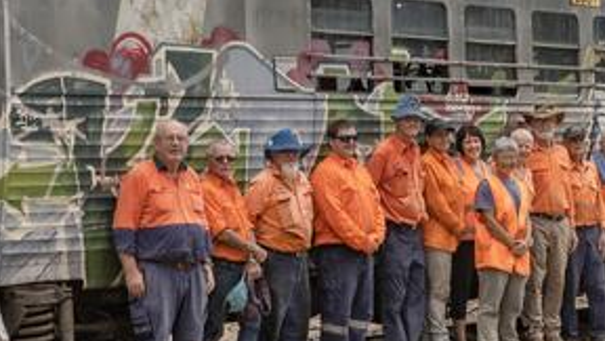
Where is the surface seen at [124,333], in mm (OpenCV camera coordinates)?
(-1139, 1045, 10480)

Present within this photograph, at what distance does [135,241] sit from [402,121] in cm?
242

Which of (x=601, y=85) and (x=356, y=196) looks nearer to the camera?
(x=356, y=196)

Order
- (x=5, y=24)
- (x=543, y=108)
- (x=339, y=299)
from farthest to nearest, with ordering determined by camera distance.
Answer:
1. (x=543, y=108)
2. (x=339, y=299)
3. (x=5, y=24)

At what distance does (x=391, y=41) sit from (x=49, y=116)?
3.25 metres

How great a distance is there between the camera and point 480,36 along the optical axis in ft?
41.8

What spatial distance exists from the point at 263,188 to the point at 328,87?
127 cm

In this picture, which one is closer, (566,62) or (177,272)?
(177,272)

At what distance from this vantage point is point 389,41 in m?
11.9

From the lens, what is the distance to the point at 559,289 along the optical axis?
41.9 feet

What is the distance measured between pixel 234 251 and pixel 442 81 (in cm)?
280

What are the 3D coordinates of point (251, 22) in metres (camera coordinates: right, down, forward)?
(-0.34, -0.98, 10.80)

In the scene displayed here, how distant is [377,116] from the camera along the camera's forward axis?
11.7 meters

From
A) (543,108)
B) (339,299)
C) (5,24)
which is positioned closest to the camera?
(5,24)

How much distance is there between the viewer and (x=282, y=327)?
10.7m

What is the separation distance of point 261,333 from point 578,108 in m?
4.29

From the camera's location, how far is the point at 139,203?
31.4 ft

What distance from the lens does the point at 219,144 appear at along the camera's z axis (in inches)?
396

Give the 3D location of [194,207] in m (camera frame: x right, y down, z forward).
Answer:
(-0.64, 0.22, 9.72)

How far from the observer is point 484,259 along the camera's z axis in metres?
12.0

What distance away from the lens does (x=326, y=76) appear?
11.4m

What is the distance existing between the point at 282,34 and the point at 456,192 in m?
1.76

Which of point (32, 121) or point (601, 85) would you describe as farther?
point (601, 85)
